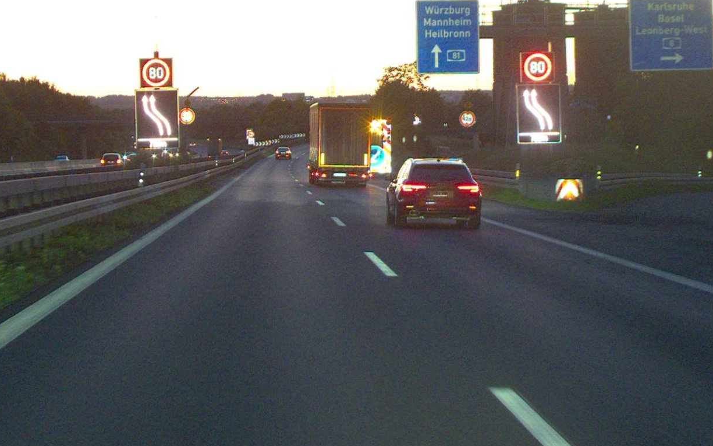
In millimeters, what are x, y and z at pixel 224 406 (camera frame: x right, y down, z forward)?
(-786, 1087, 11898)

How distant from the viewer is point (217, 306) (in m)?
19.4

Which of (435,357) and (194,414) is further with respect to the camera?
(435,357)

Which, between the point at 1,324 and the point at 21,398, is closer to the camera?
the point at 21,398

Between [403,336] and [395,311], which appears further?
[395,311]

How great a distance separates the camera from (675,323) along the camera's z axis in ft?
60.1

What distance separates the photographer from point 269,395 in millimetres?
12487

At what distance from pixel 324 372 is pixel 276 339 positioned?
2.48 m

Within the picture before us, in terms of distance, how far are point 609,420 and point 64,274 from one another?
44.5 ft

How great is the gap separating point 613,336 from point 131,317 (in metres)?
4.45

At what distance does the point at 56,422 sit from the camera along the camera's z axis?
36.5 feet

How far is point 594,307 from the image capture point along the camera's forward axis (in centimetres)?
2006

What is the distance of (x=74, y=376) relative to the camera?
43.6 ft

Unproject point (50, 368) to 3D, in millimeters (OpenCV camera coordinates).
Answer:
(-2162, 1018, 14081)

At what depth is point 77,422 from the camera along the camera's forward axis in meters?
11.3

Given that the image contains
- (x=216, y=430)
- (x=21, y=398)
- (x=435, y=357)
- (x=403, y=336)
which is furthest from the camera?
(x=403, y=336)

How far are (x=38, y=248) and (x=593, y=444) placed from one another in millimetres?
17877

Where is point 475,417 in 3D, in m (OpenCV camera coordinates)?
(0.69, 1.12, 11.61)

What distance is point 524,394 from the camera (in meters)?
12.6

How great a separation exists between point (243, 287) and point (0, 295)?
10.6 ft

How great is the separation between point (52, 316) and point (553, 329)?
4541 millimetres

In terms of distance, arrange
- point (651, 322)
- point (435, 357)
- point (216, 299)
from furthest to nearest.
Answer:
point (216, 299), point (651, 322), point (435, 357)

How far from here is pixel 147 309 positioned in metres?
19.1
